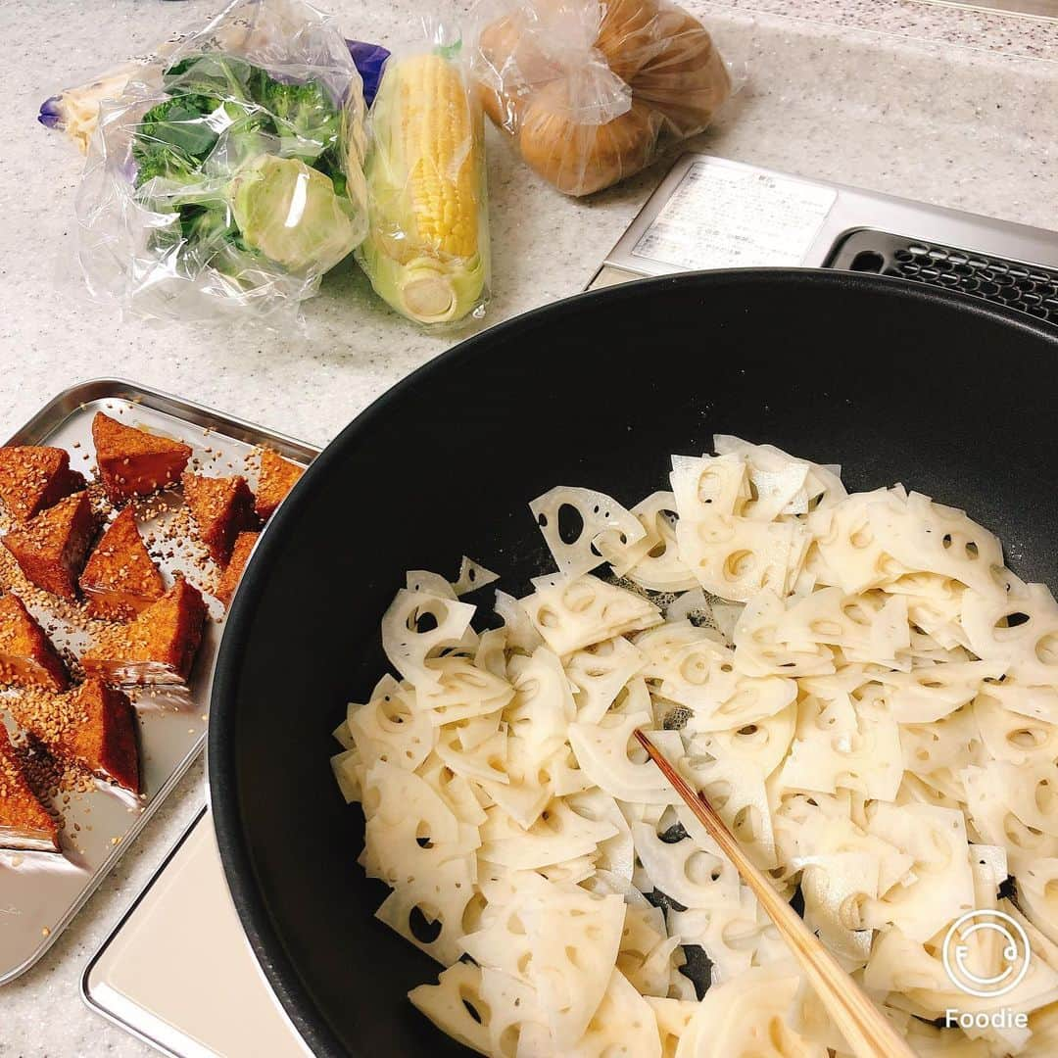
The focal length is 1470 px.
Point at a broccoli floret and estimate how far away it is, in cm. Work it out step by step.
Location: (242, 168)
Opposite edges: (164, 81), (335, 262)
Size in the image = √((335 − 164)² + (262 − 81)²) = 249 px
Real size ≈ 14.5 cm
Depth = focal length × real size / size in the image = 1470 × 14.5 / 249 = 85.6 cm
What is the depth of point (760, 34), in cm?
100.8
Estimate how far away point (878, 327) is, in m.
0.75
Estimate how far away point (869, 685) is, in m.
0.73
